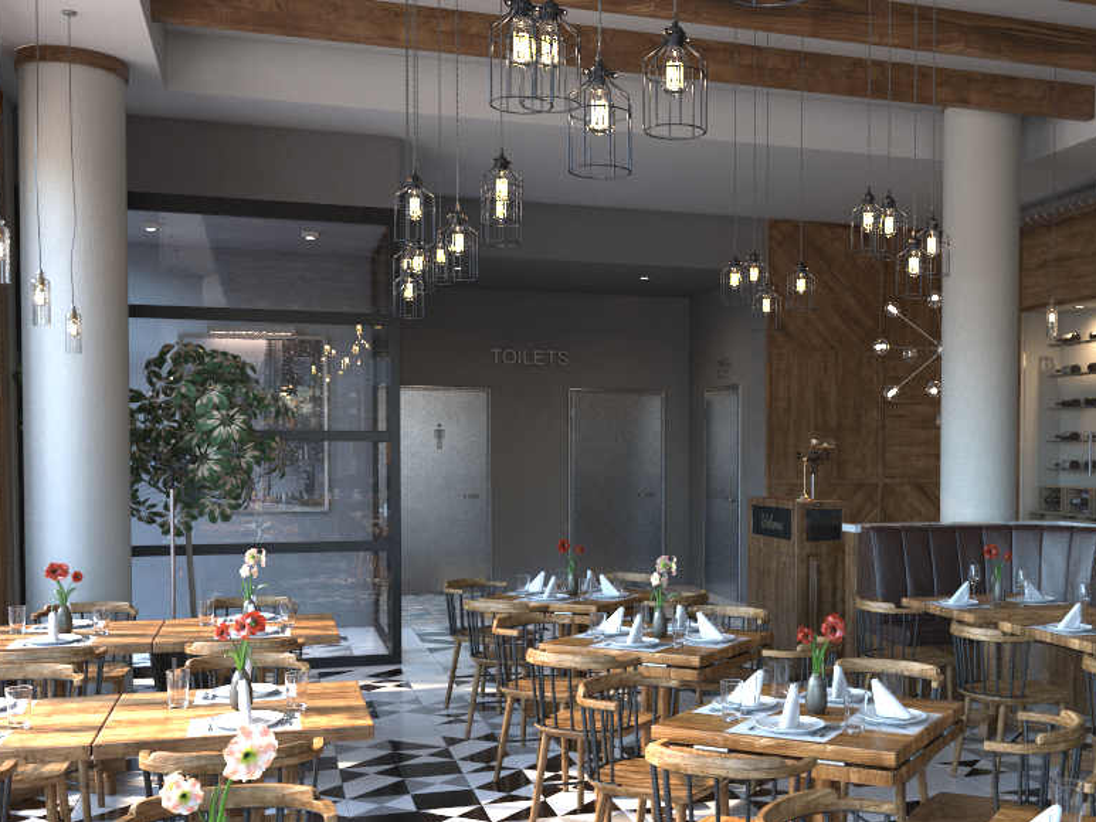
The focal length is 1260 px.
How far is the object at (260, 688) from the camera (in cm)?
470.6
